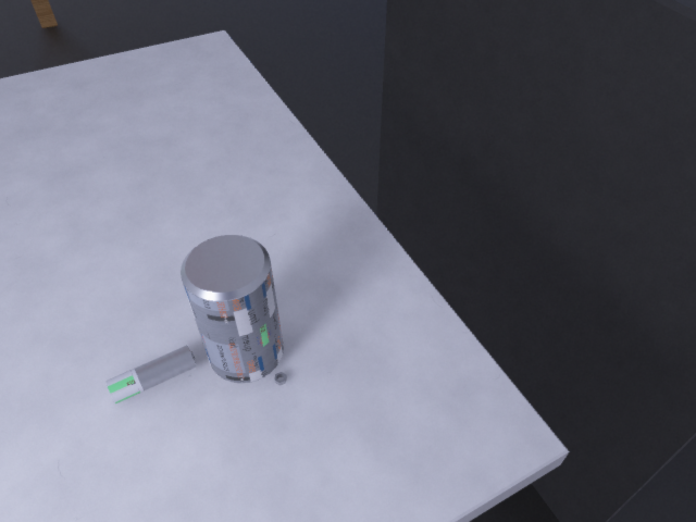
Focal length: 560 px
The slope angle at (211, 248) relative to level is 0 deg.
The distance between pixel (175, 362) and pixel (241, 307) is 11.2 cm.
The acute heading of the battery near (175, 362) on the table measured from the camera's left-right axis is 30 deg.
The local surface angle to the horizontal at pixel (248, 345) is 90 deg.
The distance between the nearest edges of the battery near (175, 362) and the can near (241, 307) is 1.1 cm.
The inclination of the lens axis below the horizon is 48 deg.
